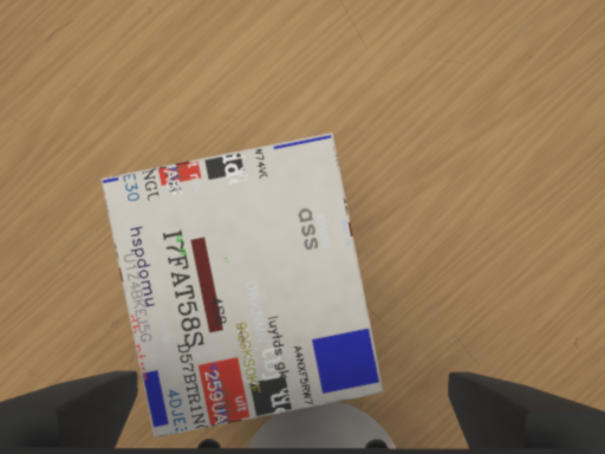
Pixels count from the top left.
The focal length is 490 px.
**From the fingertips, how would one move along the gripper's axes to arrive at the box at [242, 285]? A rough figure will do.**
To get to the box: 2 centimetres to the left, 3 centimetres up and 2 centimetres forward.

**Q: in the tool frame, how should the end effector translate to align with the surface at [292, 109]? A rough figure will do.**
0 centimetres to the left and 10 centimetres up, then it's aligned.

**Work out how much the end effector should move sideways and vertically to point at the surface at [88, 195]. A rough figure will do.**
Move 11 centimetres to the left and 5 centimetres up to align with the surface at [88, 195].

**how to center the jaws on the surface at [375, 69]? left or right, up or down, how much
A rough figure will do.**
Correction is 4 centimetres to the right and 12 centimetres up.

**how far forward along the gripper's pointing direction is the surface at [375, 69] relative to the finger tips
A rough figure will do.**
The surface at [375, 69] is 11 centimetres ahead.

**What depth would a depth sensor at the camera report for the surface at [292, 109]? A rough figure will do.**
Estimated at 26 centimetres.

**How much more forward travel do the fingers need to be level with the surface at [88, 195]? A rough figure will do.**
Something like 11 centimetres.

